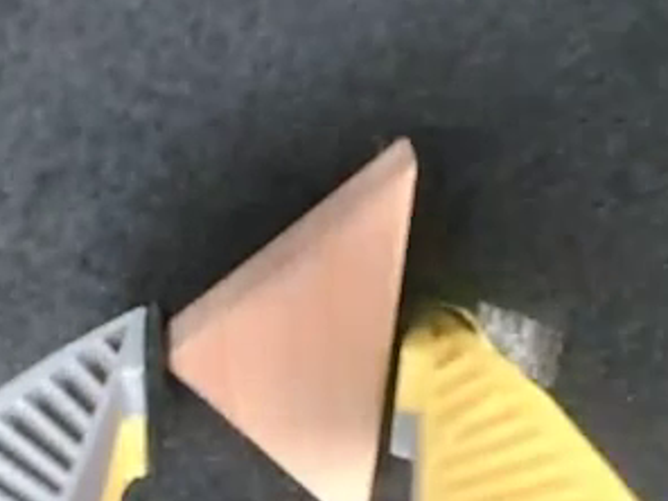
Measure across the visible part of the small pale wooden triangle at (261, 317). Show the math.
Physical span ~ 2.2 cm
Endpoints: (188, 306), (393, 337)
Span in the image = sqrt((393 - 188)**2 + (337 - 306)**2) = 207 px
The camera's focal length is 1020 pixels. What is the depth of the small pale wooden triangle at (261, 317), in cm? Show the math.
Distance = focal length * physical span / span in the image = 1020 * 2.2 / 207 = 10.8 cm
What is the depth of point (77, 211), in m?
0.102
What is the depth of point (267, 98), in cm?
9.7
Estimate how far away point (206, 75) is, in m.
0.096
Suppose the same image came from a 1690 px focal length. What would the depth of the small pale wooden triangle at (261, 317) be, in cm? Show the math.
Distance = focal length * physical span / span in the image = 1690 * 2.2 / 207 = 18.0 cm
